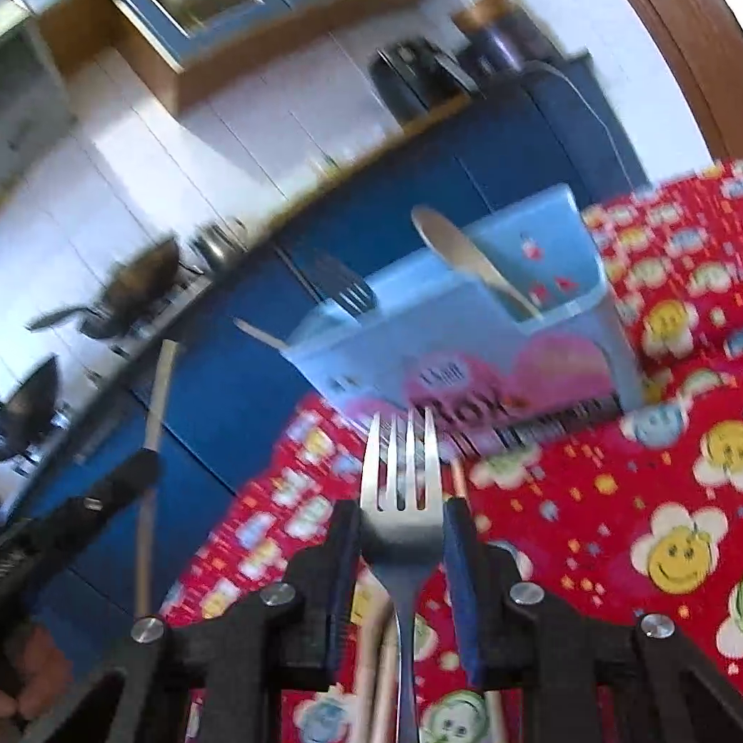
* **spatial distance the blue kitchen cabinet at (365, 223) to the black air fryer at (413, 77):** 603 mm
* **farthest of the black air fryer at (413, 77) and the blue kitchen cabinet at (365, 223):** The black air fryer
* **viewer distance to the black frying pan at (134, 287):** 786 mm
